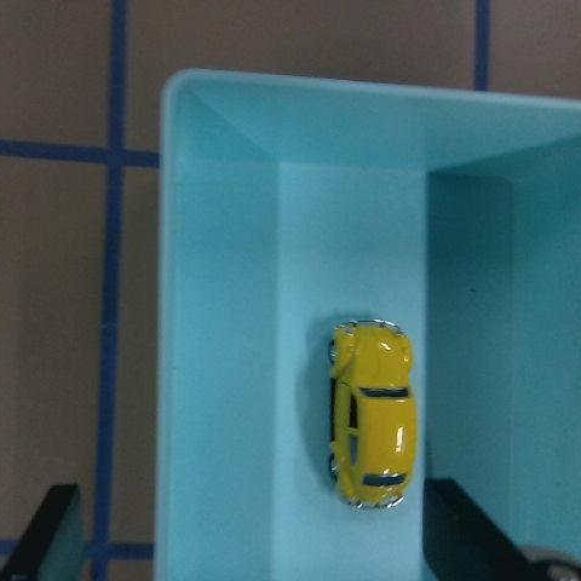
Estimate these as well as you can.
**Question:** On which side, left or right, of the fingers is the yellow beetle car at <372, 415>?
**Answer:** Right.

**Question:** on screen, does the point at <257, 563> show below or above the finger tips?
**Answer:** Below.

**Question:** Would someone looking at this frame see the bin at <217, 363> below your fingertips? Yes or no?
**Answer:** No.

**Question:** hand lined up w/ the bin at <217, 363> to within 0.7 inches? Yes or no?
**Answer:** Yes.

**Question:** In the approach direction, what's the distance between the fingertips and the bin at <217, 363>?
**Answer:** 7.2 inches.

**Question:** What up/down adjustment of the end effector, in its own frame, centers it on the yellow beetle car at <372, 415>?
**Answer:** Down 0.9 inches.

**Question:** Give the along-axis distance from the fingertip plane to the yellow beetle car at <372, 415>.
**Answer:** 5.7 inches.

